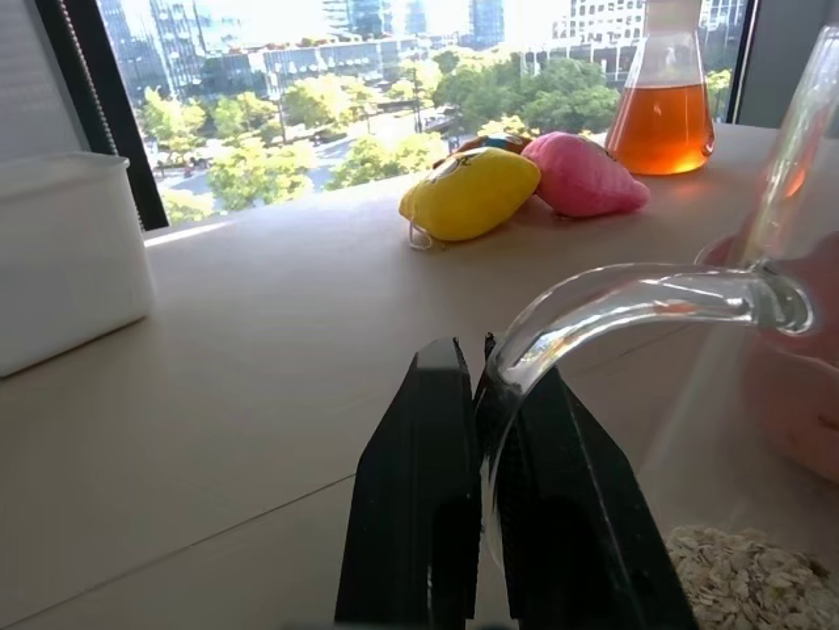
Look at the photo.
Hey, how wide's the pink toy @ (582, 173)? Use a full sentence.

Width-wise, the pink toy @ (582, 173) comes in at 2.3 inches.

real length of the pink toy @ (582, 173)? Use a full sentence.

Based on the photo, the length of the pink toy @ (582, 173) is estimated at 3.6 inches.

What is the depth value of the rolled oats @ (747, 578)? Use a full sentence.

In this image, the depth of the rolled oats @ (747, 578) is roughly 5.9 inches.

